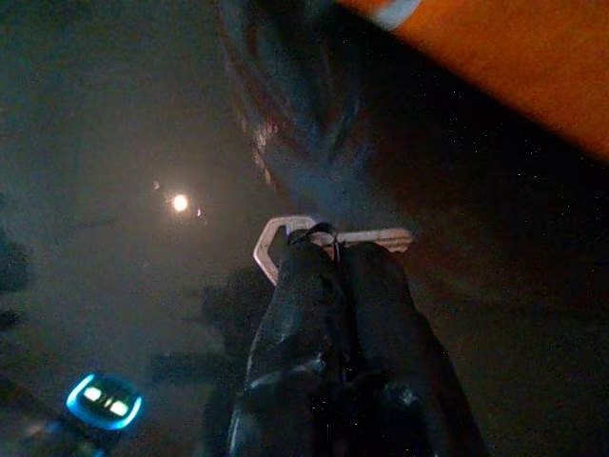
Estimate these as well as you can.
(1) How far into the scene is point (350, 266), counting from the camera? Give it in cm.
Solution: 8.0
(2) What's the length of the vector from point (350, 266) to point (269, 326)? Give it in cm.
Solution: 2.4
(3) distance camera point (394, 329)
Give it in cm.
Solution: 6.5
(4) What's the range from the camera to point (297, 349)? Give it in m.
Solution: 0.061
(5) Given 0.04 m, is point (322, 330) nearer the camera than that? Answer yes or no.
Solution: No
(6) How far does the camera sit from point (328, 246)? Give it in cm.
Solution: 8.9
